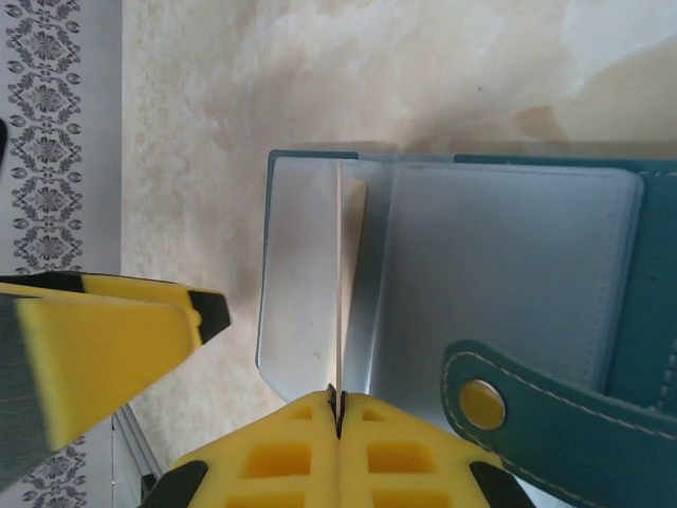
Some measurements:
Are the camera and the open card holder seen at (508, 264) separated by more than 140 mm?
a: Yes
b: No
b

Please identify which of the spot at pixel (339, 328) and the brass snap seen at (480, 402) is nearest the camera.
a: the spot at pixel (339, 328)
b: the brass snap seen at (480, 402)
b

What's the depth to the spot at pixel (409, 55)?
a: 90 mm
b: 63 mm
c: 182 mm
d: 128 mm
d

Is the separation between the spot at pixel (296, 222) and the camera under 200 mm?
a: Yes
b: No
a

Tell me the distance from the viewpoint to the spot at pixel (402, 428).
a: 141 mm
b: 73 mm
b

